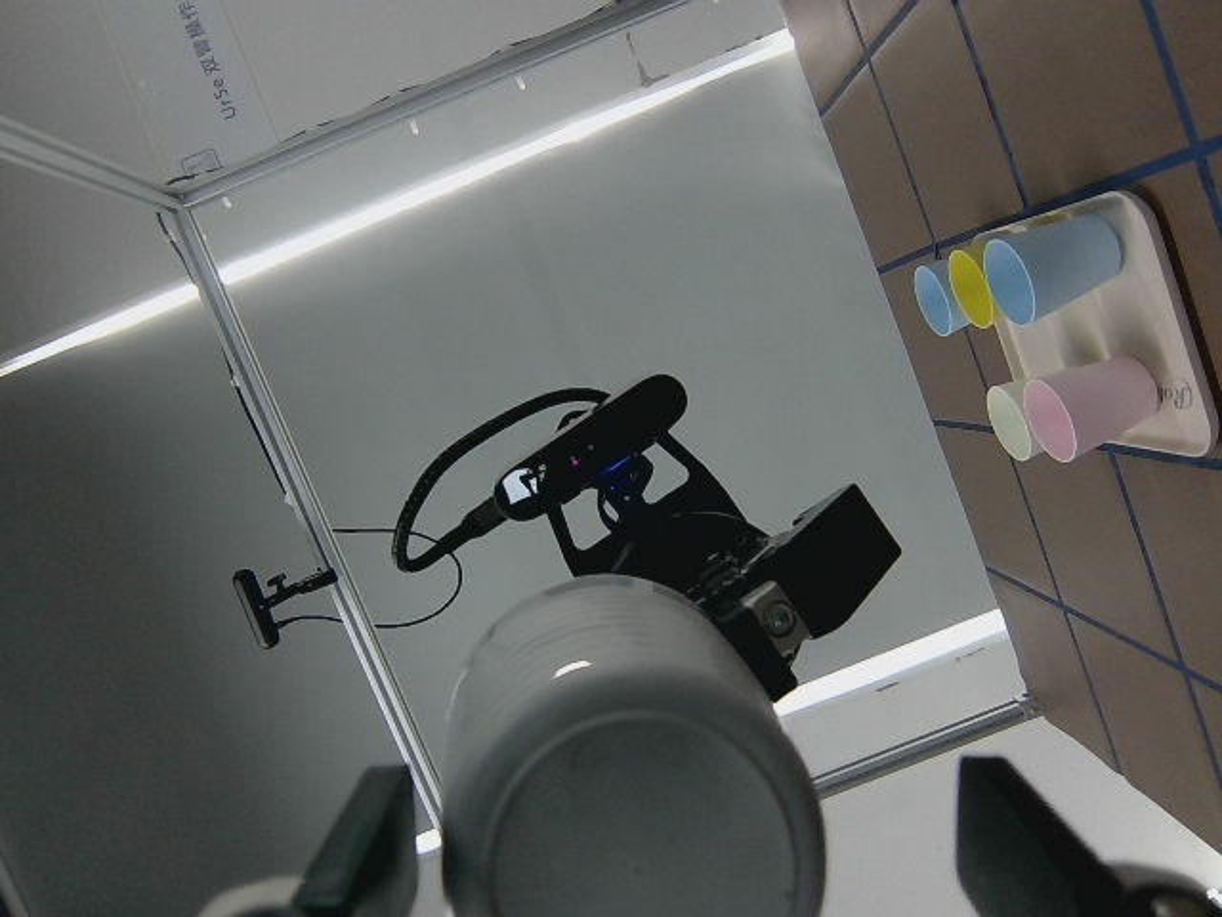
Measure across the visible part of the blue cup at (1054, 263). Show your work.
Real size: about 6.3 cm
Edges: (1043, 226), (1065, 301)
Apparent size = sqrt((1065 - 1043)^2 + (301 - 226)^2) = 78 px
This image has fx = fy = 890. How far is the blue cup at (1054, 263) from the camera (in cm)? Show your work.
Depth = focal length * real size / apparent size = 890 * 6.3 / 78 = 71.9 cm
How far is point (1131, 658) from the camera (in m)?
0.98
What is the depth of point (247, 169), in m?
1.30
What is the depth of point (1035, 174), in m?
0.79
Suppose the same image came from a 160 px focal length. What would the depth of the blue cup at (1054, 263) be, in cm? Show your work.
Depth = focal length * real size / apparent size = 160 * 6.3 / 78 = 12.9 cm
